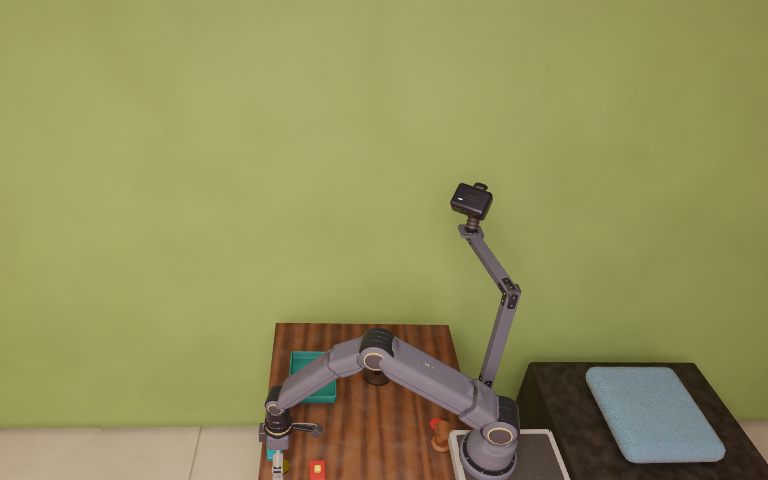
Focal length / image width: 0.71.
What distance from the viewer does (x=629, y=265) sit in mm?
2080

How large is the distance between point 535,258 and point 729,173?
2.324 ft

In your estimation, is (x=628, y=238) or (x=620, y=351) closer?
(x=628, y=238)

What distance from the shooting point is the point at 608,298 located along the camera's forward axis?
2170 mm

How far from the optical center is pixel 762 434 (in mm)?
2675

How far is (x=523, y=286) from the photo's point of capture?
2.096m

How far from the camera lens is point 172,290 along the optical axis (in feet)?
6.451

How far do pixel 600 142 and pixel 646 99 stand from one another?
0.594 feet

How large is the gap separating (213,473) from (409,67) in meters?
1.771

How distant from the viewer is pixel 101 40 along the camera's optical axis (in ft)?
4.812

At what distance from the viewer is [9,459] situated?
220.0cm

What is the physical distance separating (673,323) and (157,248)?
204.9cm

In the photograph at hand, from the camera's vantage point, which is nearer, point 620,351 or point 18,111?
point 18,111

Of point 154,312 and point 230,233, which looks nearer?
point 230,233

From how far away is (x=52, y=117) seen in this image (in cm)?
157.4

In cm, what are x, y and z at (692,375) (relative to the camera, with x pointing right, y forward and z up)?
(119.6, 211.9, -52.5)

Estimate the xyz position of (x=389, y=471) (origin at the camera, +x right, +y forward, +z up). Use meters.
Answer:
(0.014, 1.439, -0.609)

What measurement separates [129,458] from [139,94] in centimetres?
152.9

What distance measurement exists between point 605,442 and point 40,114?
6.645 feet

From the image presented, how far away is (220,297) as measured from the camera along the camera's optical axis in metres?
2.003

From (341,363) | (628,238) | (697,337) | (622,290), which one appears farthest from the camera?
(697,337)

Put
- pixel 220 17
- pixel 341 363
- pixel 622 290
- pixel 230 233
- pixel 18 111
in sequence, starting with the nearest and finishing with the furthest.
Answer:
1. pixel 341 363
2. pixel 220 17
3. pixel 18 111
4. pixel 230 233
5. pixel 622 290

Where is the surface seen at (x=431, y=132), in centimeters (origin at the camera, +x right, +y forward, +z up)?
(14.8, 169.9, 33.4)
